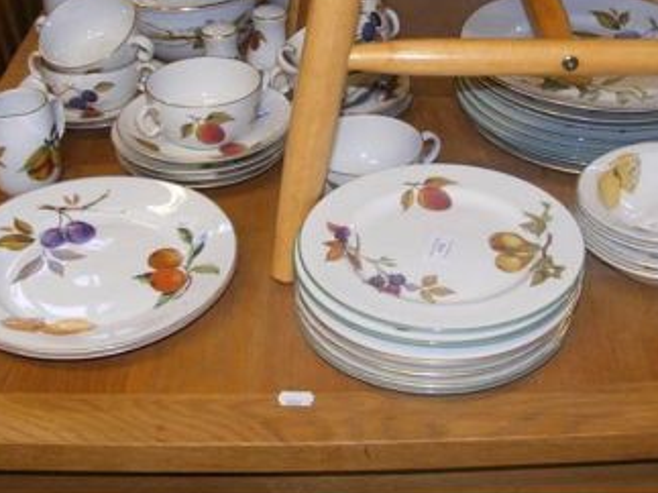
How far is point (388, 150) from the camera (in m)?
0.895
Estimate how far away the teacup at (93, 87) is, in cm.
97.0
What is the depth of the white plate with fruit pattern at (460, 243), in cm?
72.2
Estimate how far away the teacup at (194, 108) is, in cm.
90.8
